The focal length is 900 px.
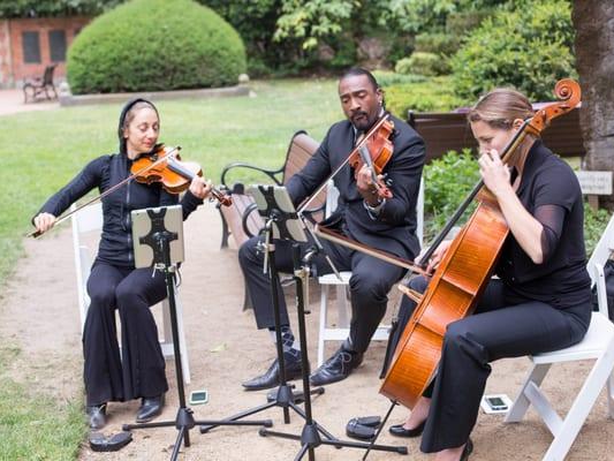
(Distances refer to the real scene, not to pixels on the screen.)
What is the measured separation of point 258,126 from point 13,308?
339 inches

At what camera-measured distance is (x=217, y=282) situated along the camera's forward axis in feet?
21.2

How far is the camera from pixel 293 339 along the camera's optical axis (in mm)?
4656

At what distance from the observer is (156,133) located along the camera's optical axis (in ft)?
14.7

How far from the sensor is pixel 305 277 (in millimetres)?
3518

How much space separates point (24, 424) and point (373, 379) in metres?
1.67

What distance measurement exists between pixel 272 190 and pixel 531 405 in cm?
153

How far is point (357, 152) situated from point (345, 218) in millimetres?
483

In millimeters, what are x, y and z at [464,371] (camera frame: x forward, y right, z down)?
(3275, 572, 511)

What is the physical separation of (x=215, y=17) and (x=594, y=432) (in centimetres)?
1795

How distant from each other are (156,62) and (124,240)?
15.3m

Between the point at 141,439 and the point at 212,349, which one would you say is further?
the point at 212,349

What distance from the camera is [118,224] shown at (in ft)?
15.0

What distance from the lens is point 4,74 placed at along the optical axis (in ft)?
89.3

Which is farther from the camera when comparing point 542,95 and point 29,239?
point 542,95

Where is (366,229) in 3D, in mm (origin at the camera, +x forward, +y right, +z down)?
(4566, 303, -3)

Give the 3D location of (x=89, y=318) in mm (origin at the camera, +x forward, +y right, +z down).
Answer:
(4223, -1017, 412)

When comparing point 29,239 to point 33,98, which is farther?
point 33,98

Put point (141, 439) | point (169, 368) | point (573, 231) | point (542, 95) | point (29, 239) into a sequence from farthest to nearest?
point (542, 95)
point (29, 239)
point (169, 368)
point (141, 439)
point (573, 231)

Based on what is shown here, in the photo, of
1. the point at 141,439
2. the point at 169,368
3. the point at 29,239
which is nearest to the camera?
the point at 141,439

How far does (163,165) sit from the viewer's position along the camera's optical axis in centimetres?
437

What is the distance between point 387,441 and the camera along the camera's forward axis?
12.5 feet

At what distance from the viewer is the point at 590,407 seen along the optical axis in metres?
3.38
